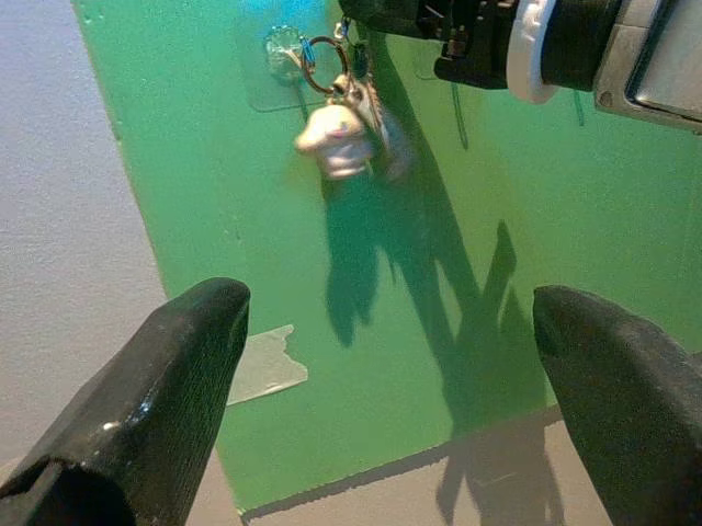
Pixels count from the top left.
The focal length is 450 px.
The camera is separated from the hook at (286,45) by twenty-two centimetres.
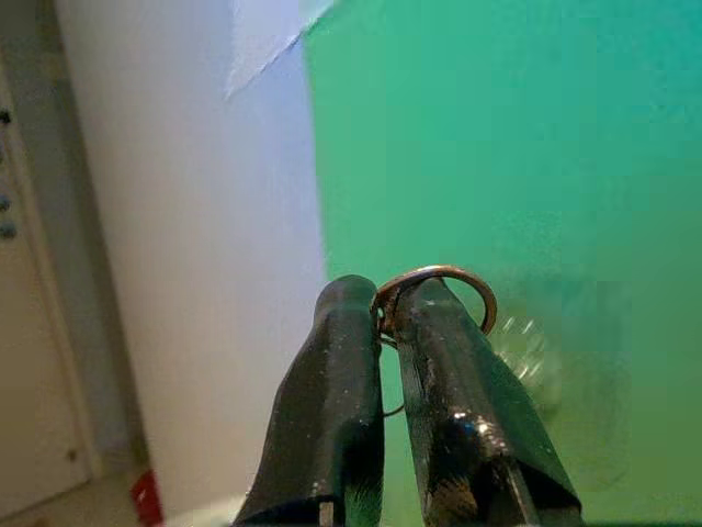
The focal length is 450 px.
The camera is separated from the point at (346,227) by eighteen centimetres.
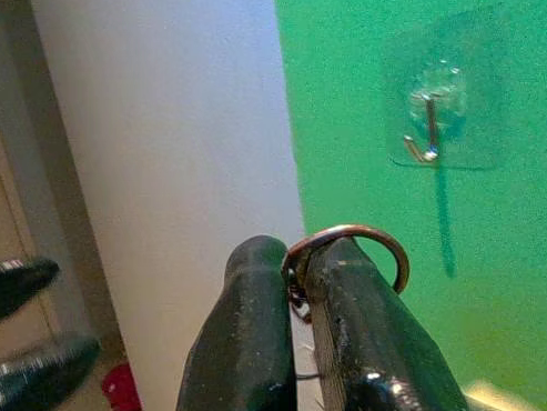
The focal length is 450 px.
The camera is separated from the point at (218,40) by thirty-two centimetres.
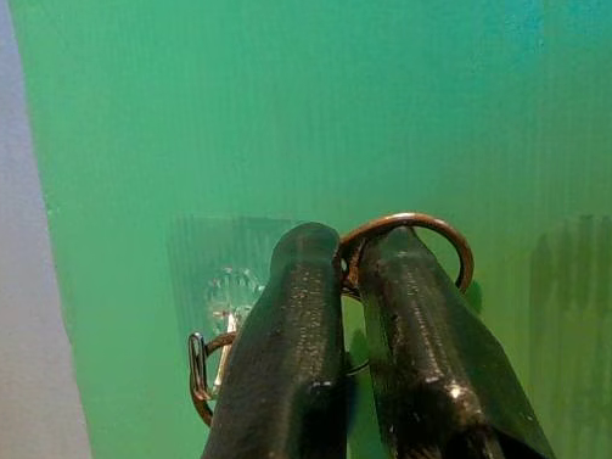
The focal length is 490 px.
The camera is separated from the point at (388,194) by eleven centimetres.
